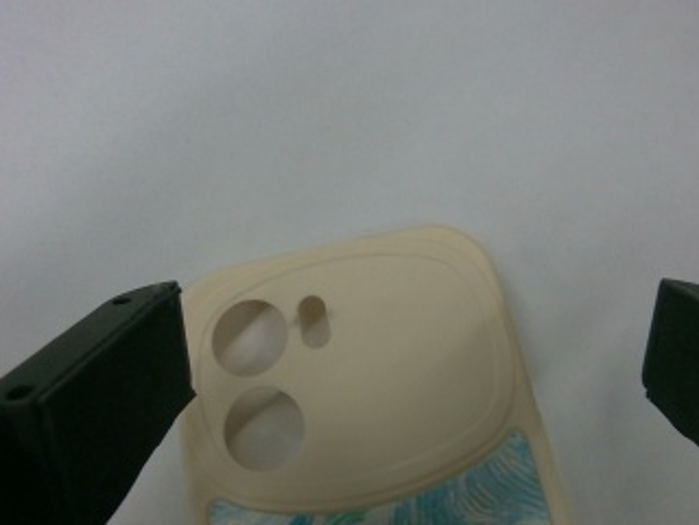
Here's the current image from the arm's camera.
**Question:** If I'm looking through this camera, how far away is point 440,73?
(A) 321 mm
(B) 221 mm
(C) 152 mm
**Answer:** C

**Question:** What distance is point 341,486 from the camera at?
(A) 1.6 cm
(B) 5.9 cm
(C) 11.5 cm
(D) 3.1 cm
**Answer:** C

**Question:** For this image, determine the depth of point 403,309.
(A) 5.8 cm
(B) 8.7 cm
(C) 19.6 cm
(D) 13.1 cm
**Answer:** D

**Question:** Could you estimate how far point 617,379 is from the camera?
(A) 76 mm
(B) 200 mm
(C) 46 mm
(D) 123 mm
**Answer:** D

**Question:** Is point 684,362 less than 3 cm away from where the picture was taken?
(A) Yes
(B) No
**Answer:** B

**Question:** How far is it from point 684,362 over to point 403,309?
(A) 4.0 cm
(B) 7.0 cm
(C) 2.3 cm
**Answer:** B

